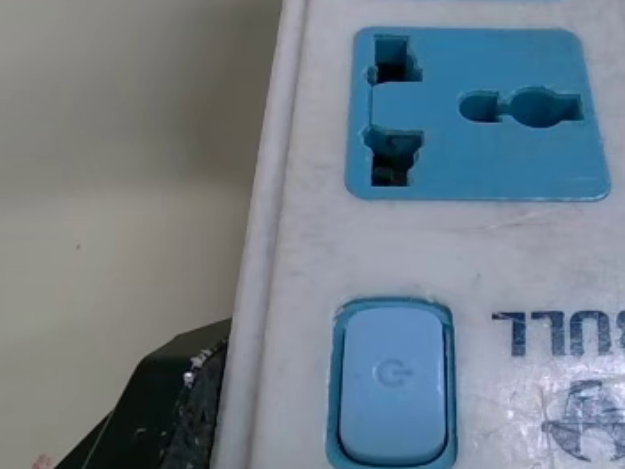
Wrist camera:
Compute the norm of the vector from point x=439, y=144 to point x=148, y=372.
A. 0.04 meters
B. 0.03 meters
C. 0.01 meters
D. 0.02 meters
A.

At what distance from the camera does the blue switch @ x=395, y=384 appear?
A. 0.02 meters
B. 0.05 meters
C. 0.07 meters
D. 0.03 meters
C.

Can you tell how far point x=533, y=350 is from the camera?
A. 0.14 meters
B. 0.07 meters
B.

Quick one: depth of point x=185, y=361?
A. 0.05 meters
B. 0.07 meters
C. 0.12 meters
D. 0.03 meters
B.

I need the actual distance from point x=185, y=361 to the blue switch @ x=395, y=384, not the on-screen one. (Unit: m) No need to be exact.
0.02 meters.

